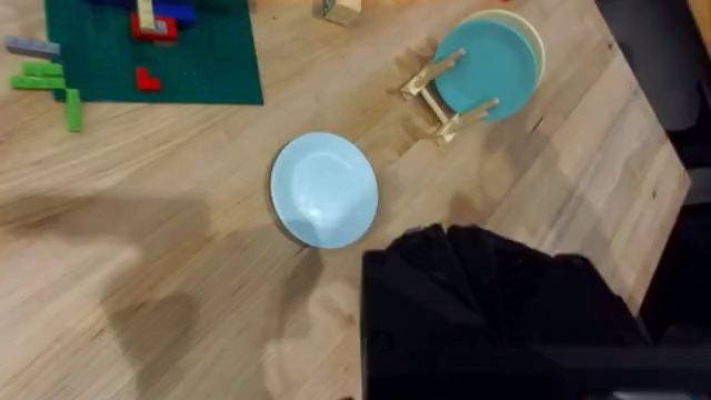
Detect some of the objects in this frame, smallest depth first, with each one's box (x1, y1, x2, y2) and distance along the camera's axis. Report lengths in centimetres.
1. green toy block: [10, 76, 66, 90], 28.9 cm
2. green toy block: [22, 62, 63, 78], 29.3 cm
3. gray toy block: [4, 36, 60, 60], 29.4 cm
4. green toy block: [66, 89, 81, 132], 30.1 cm
5. red toy block: [136, 67, 161, 91], 32.5 cm
6. red toy block: [130, 12, 178, 41], 34.0 cm
7. green baseplate: [46, 0, 263, 104], 36.5 cm
8. light blue plate: [271, 132, 378, 248], 39.6 cm
9. light blue plate: [435, 20, 538, 121], 43.1 cm

